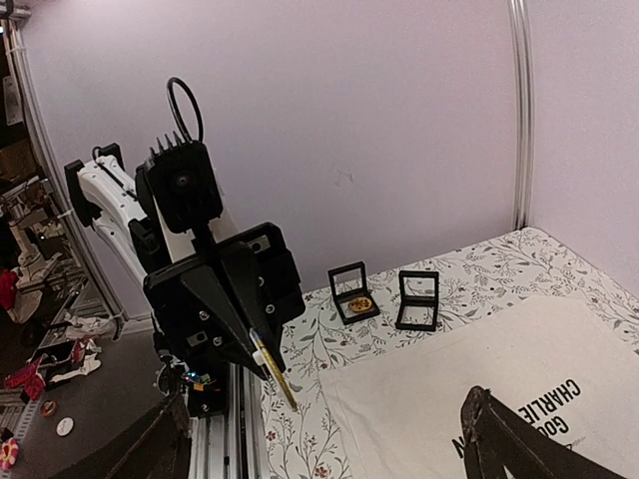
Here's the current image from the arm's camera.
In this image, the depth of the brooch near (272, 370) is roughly 13.9 centimetres.
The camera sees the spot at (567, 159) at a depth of 58.2 centimetres.
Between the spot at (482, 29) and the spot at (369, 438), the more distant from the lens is the spot at (482, 29).
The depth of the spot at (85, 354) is 60.3 centimetres.
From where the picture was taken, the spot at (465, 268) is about 66.7 centimetres away.
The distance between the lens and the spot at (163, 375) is 54.2 centimetres.
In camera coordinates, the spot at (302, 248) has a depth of 72.7 centimetres.
